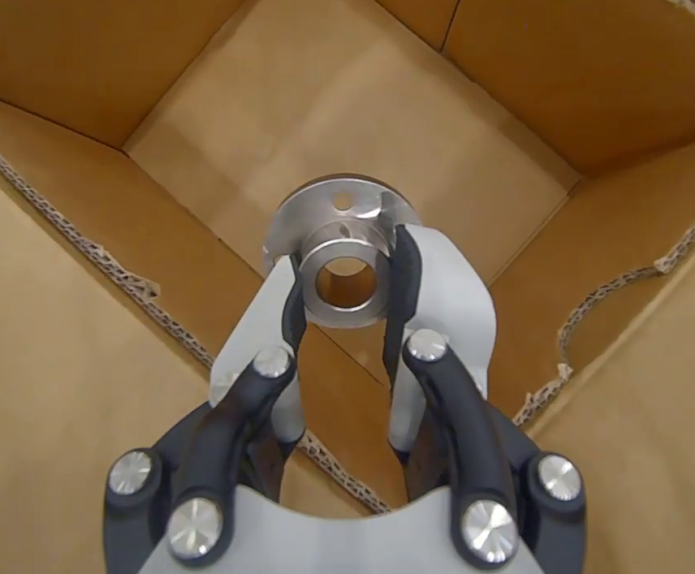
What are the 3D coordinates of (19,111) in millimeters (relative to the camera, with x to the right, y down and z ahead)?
(-183, -97, 202)

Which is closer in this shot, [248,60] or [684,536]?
[684,536]

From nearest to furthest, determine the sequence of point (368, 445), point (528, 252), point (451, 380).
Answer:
point (451, 380)
point (368, 445)
point (528, 252)

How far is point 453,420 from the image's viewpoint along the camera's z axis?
76mm

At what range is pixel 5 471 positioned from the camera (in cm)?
13.9

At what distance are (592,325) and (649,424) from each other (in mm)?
40

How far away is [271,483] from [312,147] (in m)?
0.252

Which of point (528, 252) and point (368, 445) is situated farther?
point (528, 252)

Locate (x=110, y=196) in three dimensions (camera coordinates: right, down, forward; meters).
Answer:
(-0.129, -0.048, 0.205)

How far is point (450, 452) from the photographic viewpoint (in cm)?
7.3

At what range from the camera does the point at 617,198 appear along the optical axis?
20.9cm

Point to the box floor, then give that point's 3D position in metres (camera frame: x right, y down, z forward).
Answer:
(347, 110), at (-0.003, -0.133, 0.284)

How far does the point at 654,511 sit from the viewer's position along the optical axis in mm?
121

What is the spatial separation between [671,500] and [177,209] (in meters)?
0.313

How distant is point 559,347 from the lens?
157mm

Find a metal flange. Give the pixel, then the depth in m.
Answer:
(336, 214), 0.129 m

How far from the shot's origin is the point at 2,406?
0.463 ft

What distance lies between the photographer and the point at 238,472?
72mm

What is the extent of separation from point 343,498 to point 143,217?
0.178 meters
